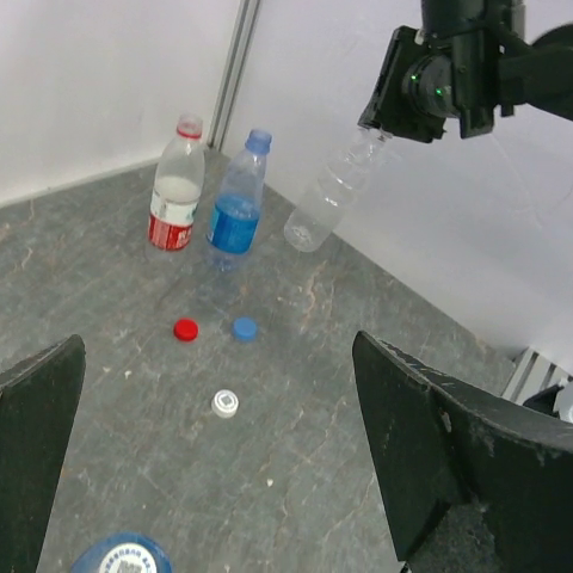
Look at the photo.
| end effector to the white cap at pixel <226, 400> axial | 7 in |
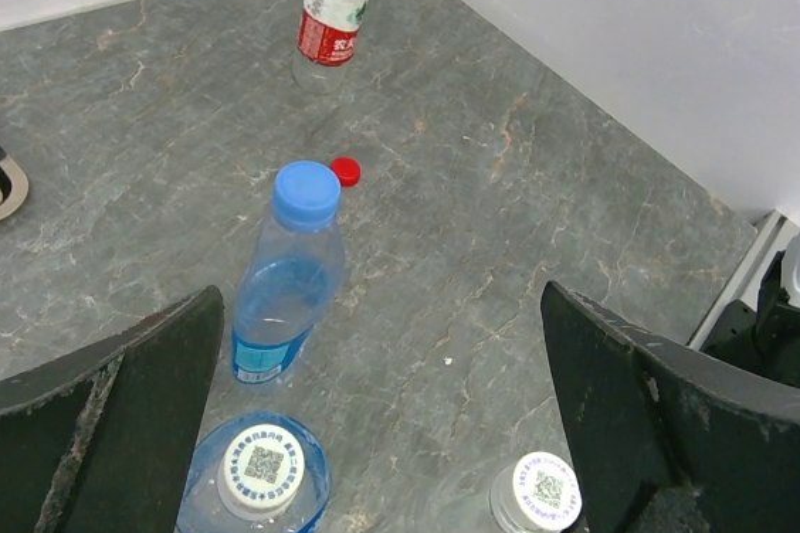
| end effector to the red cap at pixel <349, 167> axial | 13 in |
